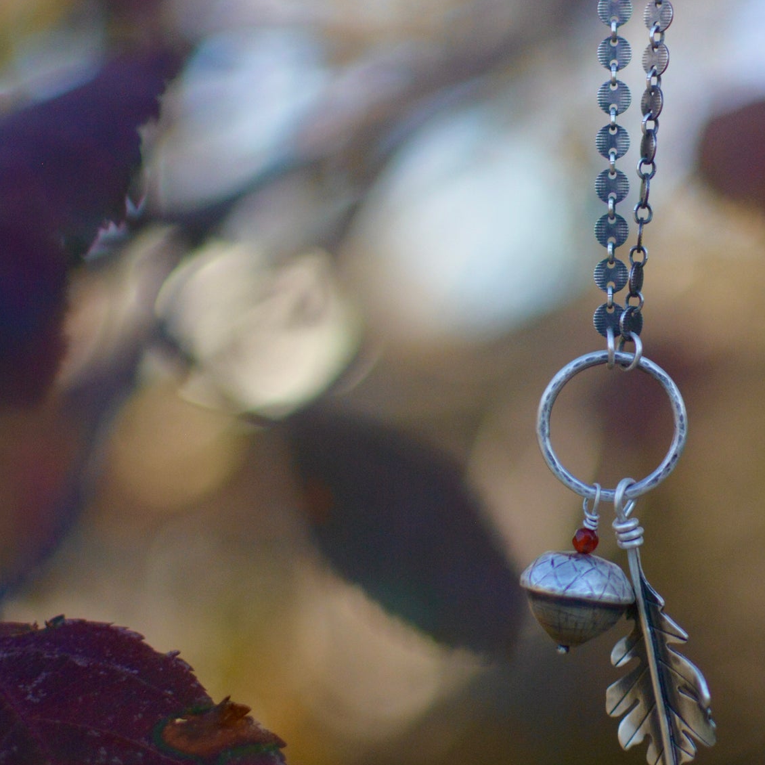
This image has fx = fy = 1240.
Prompt: In the real world, how wide is the acorn charm at (576, 595)?
Response: Around 0.013 meters

Prompt: Any idea how wide the hammered silver ring at (629, 366) is?
Response: Around 0.019 meters

Prompt: distance from camera to the hammered silver ring at (629, 366)?
Response: Around 0.159 meters

Prompt: How far is the silver oak leaf charm at (660, 684) from where the picture was taken?
Response: Around 0.154 meters

